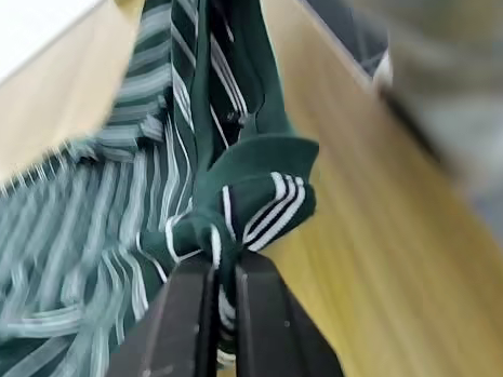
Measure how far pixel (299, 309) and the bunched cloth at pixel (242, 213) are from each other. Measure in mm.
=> My estimate is 35 mm.
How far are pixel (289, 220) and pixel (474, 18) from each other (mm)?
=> Around 77 mm.
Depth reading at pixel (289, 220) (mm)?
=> About 105 mm.
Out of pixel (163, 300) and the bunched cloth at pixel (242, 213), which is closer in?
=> Looks like pixel (163, 300).
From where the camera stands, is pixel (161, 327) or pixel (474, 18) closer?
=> Pixel (161, 327), by the look of it.
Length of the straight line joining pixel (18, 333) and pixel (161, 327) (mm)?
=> Roughly 157 mm.
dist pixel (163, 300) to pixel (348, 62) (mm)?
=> I'd say 204 mm.
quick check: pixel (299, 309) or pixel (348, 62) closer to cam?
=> Pixel (299, 309) sits closer.
